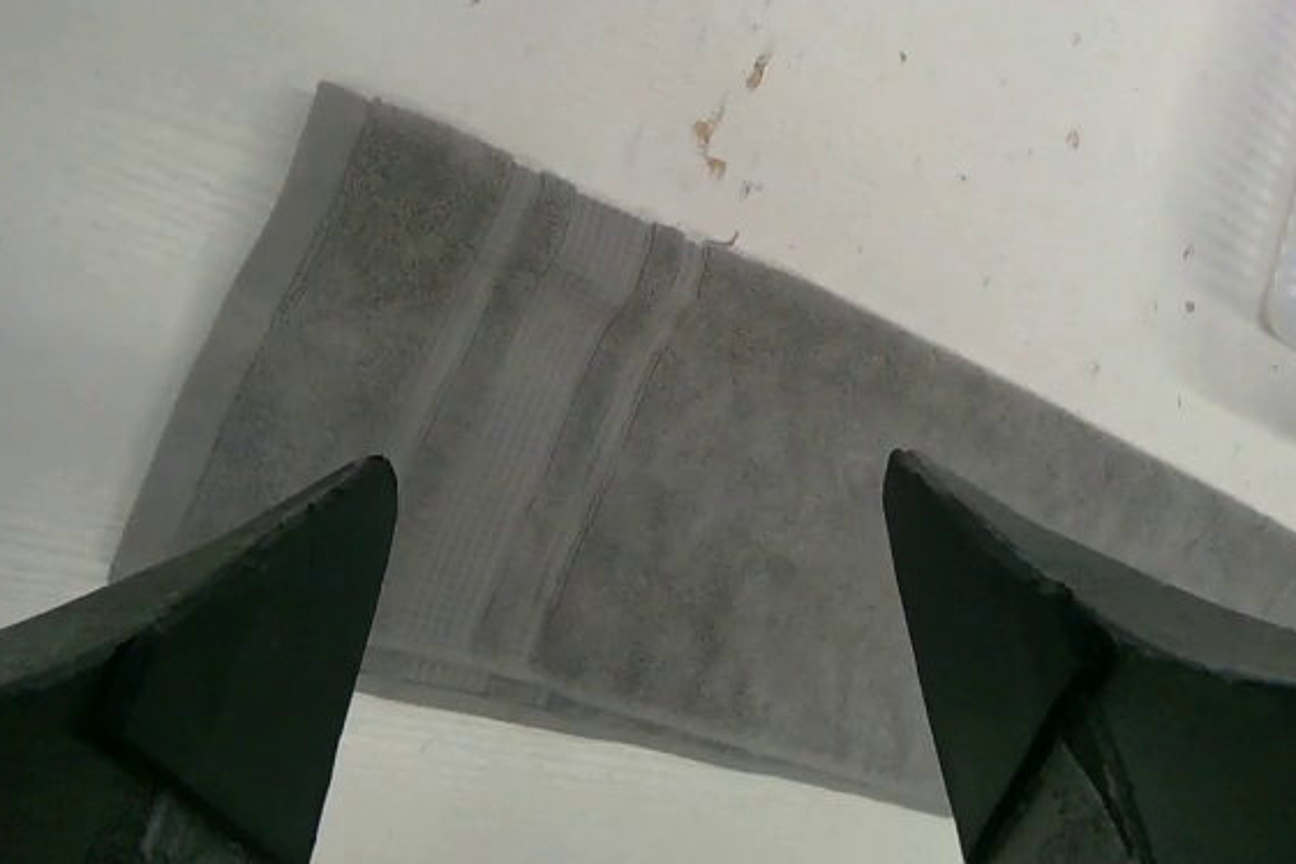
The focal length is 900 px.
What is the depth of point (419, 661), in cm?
29.4
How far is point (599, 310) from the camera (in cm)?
31.6
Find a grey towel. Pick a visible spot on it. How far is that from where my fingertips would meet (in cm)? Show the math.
Where the fingertips would meet: pixel (642, 466), depth ≈ 14.8 cm
Grey towel: pixel (634, 423), depth ≈ 32.3 cm
Forward = object depth - fingertip depth = 32.3 - 14.8 = 17.5 cm
Right of the fingertips ≈ -1.3 cm
Down from the fingertips ≈ 1.4 cm
Total distance = sqrt(forward^2 + right^2 + down^2) = sqrt(17.5^2 + (-1.3)^2 + 1.4^2) = 17.6 cm
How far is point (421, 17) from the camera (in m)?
0.29
